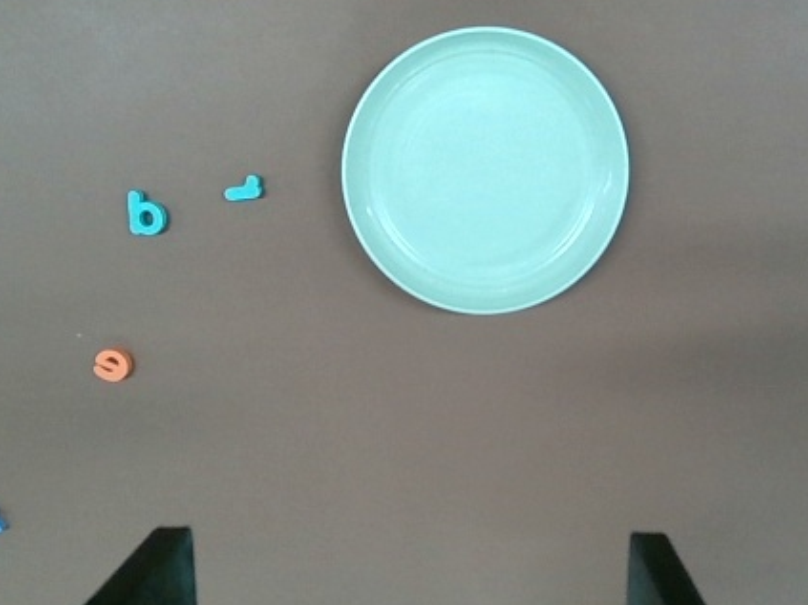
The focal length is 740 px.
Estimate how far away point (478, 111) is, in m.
0.52
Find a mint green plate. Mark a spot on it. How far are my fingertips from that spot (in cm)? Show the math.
Where the fingertips would meet: pixel (418, 548), depth ≈ 16.4 cm
Mint green plate: pixel (486, 147), depth ≈ 52.7 cm
Forward = object depth - fingertip depth = 52.7 - 16.4 = 36.3 cm
Right of the fingertips ≈ 2.4 cm
Down from the fingertips ≈ -15.4 cm
Straight-line distance = sqrt(forward^2 + right^2 + down^2) = sqrt(36.3^2 + 2.4^2 + (-15.4)^2) = 39.5 cm
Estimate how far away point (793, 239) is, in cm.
54.3
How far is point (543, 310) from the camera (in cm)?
55.7
